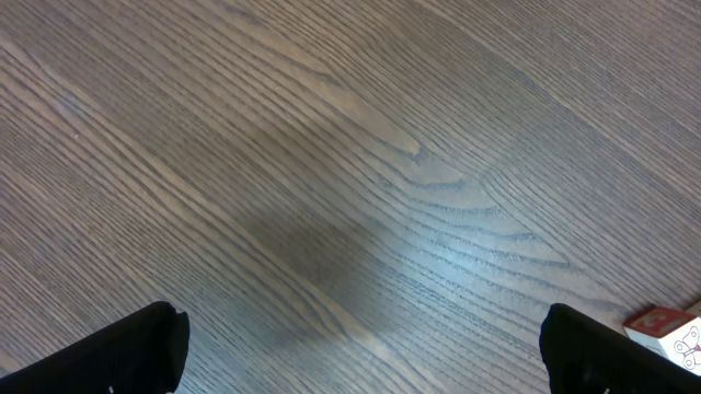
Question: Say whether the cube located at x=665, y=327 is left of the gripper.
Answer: no

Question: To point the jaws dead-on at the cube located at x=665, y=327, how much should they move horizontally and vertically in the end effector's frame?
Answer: right: 20.0 cm, down: 10.1 cm

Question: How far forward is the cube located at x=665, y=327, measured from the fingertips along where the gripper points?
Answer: about 9.5 cm

